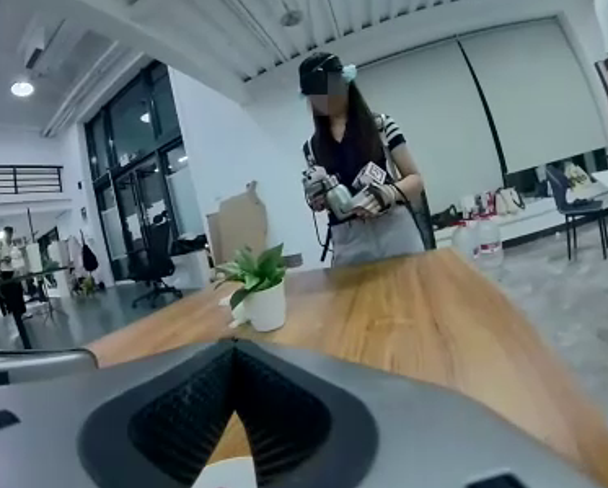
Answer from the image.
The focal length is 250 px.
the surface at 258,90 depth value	9.9 ft
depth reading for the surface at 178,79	10.6 ft
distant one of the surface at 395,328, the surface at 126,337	the surface at 126,337
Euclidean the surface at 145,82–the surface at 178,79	4.3 ft
